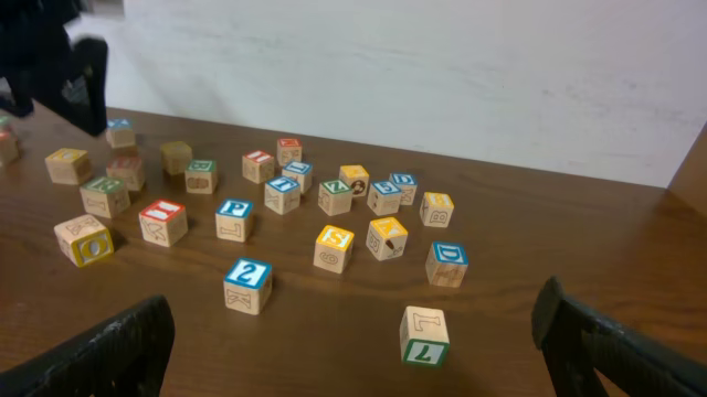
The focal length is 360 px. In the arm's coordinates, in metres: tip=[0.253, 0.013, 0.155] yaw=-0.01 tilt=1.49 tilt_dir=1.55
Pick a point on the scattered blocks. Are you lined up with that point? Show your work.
Scattered blocks: at (288, 178)
Going straight down, the gripper lands: below the picture
Gap right in the picture ≈ -0.061 m
Gap up in the picture ≈ 0.311 m
Picture right, in the arm's axes = (cos(yaw), sin(yaw)) = (cos(-0.01), sin(-0.01)) = (1.000, -0.010)
Picture up, in the arm's axes = (-sin(yaw), cos(yaw)) = (0.010, 1.000)
Move = gap right × picture right + gap up × picture up = -0.061 × (1.000, -0.010) + 0.311 × (0.010, 1.000) = (-0.058, 0.312) m
Goal = tip + move = (0.253, 0.013) + (-0.058, 0.312) = (0.195, 0.325) m
Distance to move = √((-0.058)² + 0.312²) = 0.317 m
Lined up (within 0.02 m)? 0.317 ≥ 0.02, so no
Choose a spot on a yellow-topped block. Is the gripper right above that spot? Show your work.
Yellow-topped block: at (334, 245)
Going straight down, the gripper lands: below the picture
Gap right in the picture ≈ -0.002 m
Gap up in the picture ≈ 0.203 m
Picture right, in the arm's axes = (cos(yaw), sin(yaw)) = (cos(-0.01), sin(-0.01)) = (1.000, -0.010)
Picture up, in the arm's axes = (-sin(yaw), cos(yaw)) = (0.010, 1.000)
Move = gap right × picture right + gap up × picture up = -0.002 × (1.000, -0.010) + 0.203 × (0.010, 1.000) = (0.000, 0.203) m
Goal = tip + move = (0.253, 0.013) + (0.000, 0.203) = (0.253, 0.216) m
Distance to move = √(0.000² + 0.203²) = 0.203 m
Lined up (within 0.02 m)? 0.203 ≥ 0.02, so no
